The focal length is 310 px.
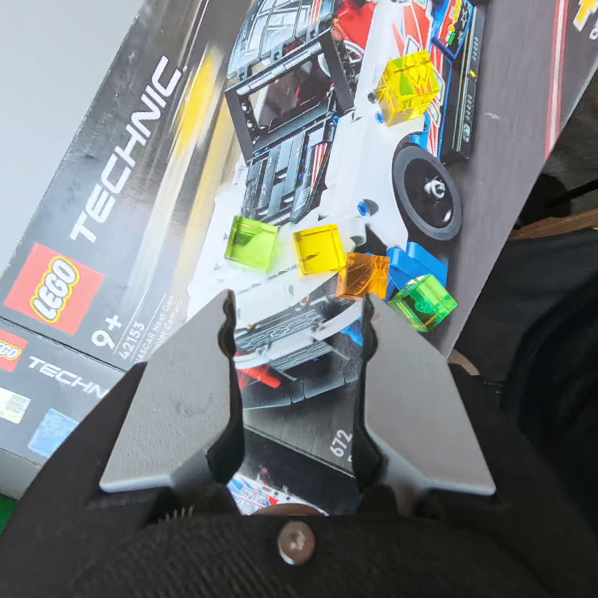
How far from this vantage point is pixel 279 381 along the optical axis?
0.636 ft

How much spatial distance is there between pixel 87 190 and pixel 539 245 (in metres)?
0.42

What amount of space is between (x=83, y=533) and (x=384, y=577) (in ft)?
0.17

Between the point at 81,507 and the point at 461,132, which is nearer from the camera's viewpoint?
the point at 81,507

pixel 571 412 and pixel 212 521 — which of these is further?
pixel 571 412

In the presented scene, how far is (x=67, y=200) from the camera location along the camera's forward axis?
0.606ft

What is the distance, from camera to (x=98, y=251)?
18.6 cm

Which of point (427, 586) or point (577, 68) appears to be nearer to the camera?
point (427, 586)

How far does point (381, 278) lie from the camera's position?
18.6 centimetres

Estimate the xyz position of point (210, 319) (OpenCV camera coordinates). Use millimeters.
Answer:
(-31, 8, 111)

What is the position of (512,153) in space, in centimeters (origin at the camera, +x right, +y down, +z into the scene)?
(14.0, -9.4, 21.5)

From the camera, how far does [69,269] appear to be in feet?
0.60

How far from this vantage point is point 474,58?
217mm

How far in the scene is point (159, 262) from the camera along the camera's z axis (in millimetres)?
190

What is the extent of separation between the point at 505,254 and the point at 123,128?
38.5 centimetres

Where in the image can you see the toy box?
(176, 175)

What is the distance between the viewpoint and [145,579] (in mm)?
43

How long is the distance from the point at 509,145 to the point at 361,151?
3.88 inches
